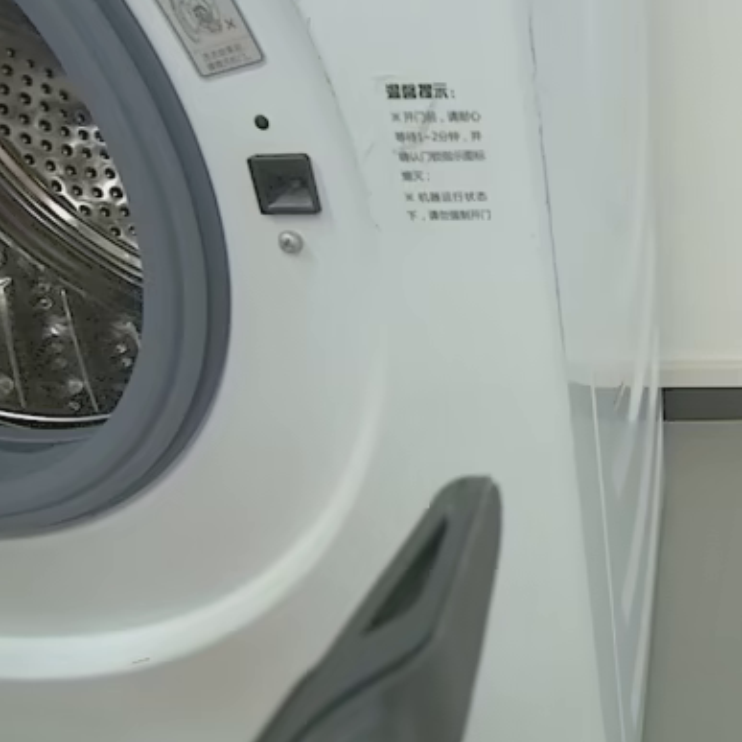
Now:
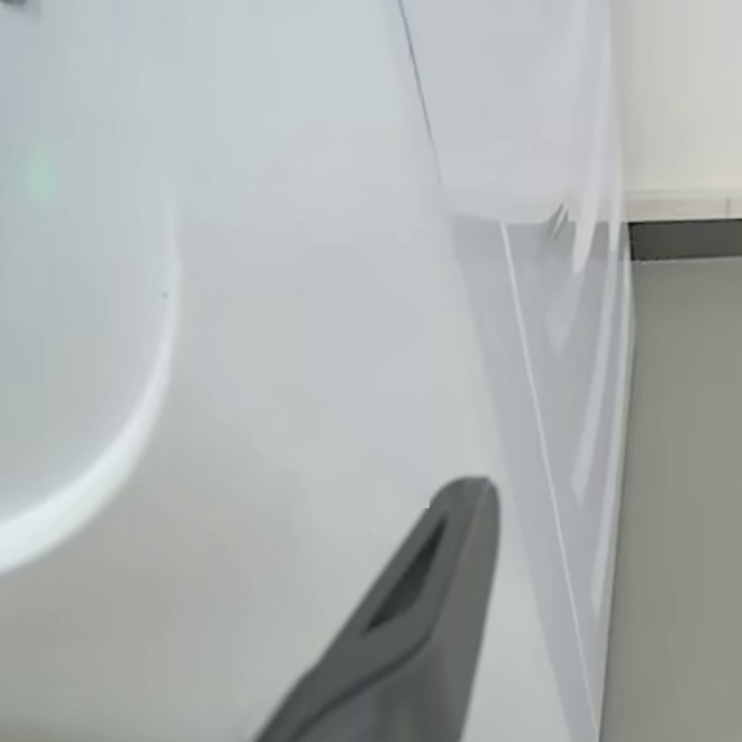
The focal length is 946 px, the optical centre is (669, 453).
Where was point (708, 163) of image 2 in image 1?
[733, 341]
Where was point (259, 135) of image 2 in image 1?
[451, 343]
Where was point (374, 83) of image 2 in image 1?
[533, 313]
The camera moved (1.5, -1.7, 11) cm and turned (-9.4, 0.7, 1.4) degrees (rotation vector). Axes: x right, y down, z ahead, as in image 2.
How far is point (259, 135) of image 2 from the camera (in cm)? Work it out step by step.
In image 1: (451, 343)
Lens distortion: small
With the camera's turn undone = (451, 343) rotated by (9.4, -0.7, -1.4) degrees = (427, 186)
Parallax in x = 427 - 259 = 168 px
Pixels from centre = 427 - 669 = -242 px
Depth = (focal length * move right - pixels from centre * move ahead) / parallax = (946 * 1.5 - (-242) * 11) / 168 = (1419 - (-2662)) / 168 = 4081 / 168 = 24.3 cm
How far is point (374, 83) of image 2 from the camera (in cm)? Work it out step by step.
In image 1: (533, 313)
Lens distortion: small
With the camera's turn undone = (533, 313) rotated by (9.4, -0.7, -1.4) degrees = (510, 152)
Parallax in x = 510 - 374 = 136 px
Pixels from centre = 510 - 669 = -159 px
Depth = (focal length * move right - pixels from centre * move ahead) / parallax = (946 * 1.5 - (-159) * 11) / 136 = (1419 - (-1749)) / 136 = 3168 / 136 = 23.3 cm
